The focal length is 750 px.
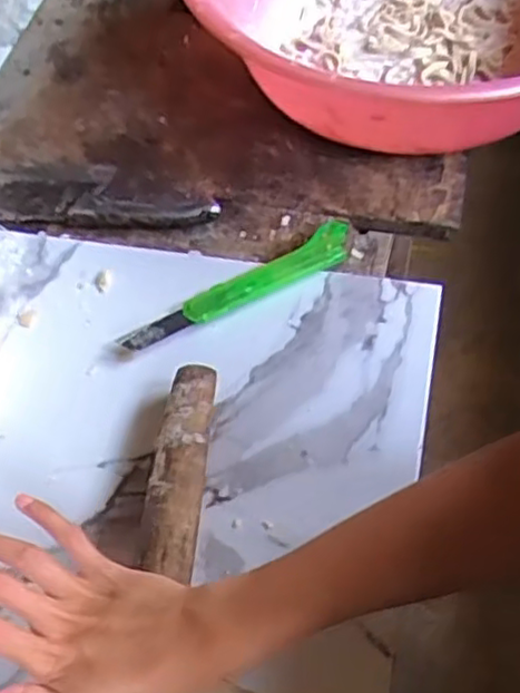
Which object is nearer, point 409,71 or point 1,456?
point 1,456

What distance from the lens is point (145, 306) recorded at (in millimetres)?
565

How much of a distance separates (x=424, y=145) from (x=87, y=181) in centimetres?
28.6

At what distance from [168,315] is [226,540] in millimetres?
178

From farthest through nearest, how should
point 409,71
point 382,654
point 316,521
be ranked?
point 409,71
point 316,521
point 382,654

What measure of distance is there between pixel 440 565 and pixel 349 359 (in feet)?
0.649

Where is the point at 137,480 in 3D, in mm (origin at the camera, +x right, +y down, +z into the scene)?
(-81, 89, 487)

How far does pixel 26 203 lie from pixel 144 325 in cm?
18.5

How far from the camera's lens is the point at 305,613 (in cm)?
36.1

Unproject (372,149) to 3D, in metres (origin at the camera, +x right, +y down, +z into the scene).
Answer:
(0.095, -0.164, 0.647)

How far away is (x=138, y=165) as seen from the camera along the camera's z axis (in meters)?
0.675

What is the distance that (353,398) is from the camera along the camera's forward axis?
51.7cm

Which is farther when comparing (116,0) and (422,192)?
(116,0)

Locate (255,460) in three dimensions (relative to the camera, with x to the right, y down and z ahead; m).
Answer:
(-0.003, 0.077, 0.492)

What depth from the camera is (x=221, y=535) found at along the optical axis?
46.2 centimetres

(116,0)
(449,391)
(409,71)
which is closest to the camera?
(409,71)

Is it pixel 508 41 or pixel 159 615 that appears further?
pixel 508 41

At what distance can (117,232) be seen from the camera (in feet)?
2.041

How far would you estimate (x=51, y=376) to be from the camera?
1.758 feet

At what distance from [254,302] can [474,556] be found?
0.261 m

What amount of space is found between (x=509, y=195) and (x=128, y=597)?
1328 millimetres

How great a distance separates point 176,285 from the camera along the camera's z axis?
1.918 ft

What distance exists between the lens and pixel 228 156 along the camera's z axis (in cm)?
67.5
